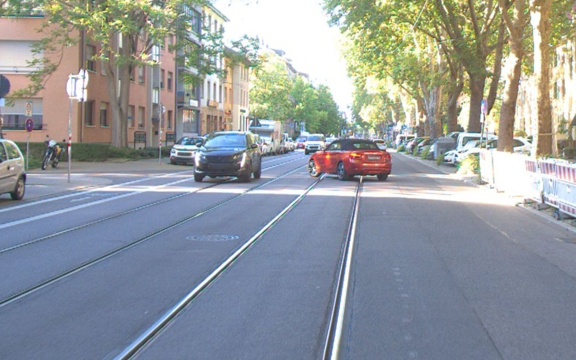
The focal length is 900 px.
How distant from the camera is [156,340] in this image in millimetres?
7050

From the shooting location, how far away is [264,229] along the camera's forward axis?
1525cm

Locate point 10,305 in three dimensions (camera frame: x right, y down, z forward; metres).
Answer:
(-2.44, 1.05, 8.42)

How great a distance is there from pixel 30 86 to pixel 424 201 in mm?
28022

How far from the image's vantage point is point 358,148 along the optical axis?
31.7m

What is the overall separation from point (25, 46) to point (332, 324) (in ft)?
148

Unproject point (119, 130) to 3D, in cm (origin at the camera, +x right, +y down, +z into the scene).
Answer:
(-886, -253, 4916)

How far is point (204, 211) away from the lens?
1866cm

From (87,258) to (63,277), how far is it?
1589 millimetres

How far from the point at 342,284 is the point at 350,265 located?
129cm

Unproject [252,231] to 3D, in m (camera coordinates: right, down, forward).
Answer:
(-0.55, 0.78, 14.65)

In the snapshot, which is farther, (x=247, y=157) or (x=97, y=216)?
(x=247, y=157)

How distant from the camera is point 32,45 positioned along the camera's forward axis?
49696mm

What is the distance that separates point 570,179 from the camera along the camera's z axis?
16.9m

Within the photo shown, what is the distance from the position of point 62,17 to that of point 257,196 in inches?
810

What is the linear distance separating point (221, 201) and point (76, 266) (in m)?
10.3

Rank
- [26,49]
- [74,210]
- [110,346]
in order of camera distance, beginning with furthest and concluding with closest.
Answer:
1. [26,49]
2. [74,210]
3. [110,346]

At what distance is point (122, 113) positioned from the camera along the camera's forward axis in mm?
49080

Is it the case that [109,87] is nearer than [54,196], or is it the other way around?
[54,196]

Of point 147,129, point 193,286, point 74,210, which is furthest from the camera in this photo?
point 147,129

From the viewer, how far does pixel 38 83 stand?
147 ft

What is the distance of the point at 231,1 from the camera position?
5558cm

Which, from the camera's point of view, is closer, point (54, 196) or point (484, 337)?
point (484, 337)
